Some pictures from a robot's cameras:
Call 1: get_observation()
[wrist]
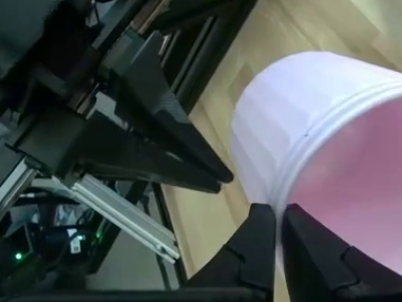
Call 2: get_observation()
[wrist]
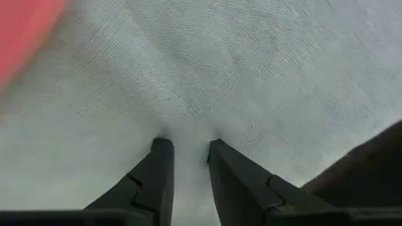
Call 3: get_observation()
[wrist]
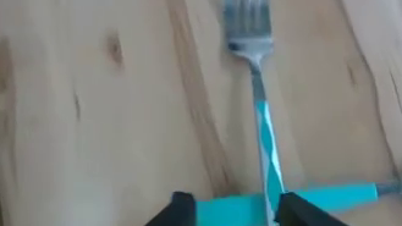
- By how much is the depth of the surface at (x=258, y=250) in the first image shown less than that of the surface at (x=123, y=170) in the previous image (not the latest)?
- 0.036 metres.
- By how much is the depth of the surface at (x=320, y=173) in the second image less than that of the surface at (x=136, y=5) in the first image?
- 0.051 metres.
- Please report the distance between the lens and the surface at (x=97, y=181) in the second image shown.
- Around 0.108 metres.
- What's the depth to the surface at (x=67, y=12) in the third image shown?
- Around 0.248 metres.
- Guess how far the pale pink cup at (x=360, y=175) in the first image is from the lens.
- Around 0.151 metres.
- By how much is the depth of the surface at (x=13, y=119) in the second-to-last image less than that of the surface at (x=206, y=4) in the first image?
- 0.177 metres.
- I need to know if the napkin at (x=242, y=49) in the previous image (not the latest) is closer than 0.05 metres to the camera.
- No.
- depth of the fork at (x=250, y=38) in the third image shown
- Around 0.242 metres.
